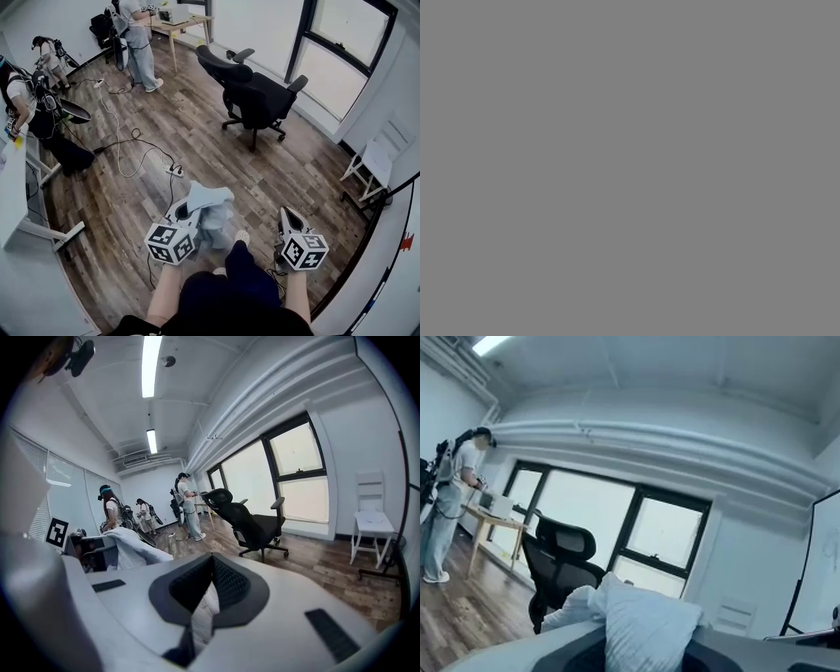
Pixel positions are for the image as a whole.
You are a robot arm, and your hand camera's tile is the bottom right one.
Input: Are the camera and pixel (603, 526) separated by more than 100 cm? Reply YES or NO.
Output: YES
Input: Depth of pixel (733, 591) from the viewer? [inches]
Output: 54.8 in
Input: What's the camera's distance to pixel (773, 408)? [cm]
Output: 170.4 cm
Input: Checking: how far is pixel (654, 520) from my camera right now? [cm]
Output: 213.1 cm
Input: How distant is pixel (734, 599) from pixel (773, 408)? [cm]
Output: 220.6 cm
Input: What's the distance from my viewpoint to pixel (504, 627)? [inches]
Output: 39.8 in
